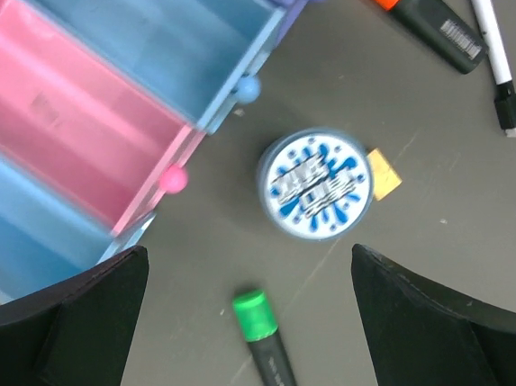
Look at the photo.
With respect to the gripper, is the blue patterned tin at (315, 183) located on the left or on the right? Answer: My answer: right.
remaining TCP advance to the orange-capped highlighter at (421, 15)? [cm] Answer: About 16.9 cm along the axis.
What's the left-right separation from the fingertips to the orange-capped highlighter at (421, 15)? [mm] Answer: My estimate is 116 mm right.
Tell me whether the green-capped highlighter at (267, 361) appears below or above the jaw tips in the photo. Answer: The green-capped highlighter at (267, 361) appears below the jaw tips in the photo.
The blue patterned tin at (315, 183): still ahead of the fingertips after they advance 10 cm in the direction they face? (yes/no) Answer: no
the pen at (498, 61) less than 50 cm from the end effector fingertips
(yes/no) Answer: yes
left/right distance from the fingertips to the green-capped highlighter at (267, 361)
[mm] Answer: 16 mm right to line up with the green-capped highlighter at (267, 361).
